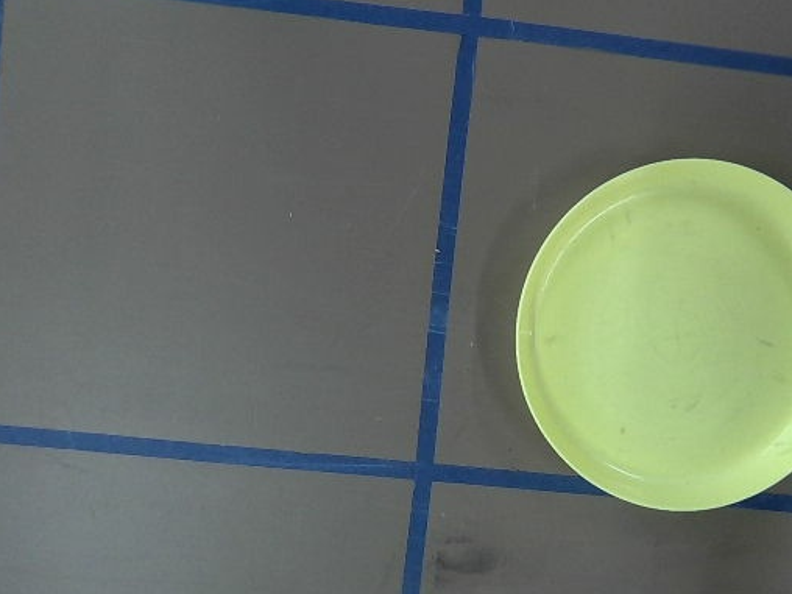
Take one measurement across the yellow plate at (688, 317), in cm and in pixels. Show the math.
Actual size ~ 18.4 cm
Opposite edges: (687, 159), (687, 509)
Apparent size = 509 - 159 = 350 px
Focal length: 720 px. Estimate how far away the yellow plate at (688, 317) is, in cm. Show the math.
Depth = focal length * actual size / apparent size = 720 * 18.4 / 350 = 37.9 cm
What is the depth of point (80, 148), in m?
0.368
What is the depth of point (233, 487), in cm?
38.7
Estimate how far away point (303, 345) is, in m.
0.383
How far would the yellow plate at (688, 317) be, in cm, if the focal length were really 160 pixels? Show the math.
Depth = focal length * actual size / apparent size = 160 * 18.4 / 350 = 8.4 cm
